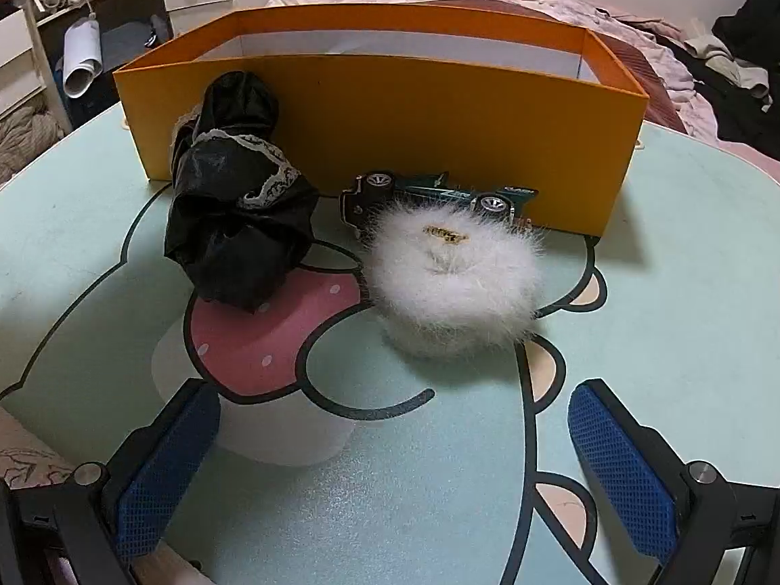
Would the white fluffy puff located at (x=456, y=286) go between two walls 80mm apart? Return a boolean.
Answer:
true
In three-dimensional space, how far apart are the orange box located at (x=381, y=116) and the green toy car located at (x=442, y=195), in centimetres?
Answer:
about 3.9cm
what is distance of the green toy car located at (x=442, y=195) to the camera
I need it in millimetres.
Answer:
about 142mm
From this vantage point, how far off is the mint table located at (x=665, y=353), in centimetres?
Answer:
about 12.3cm
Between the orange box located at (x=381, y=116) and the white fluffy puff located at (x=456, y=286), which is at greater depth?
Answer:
the orange box
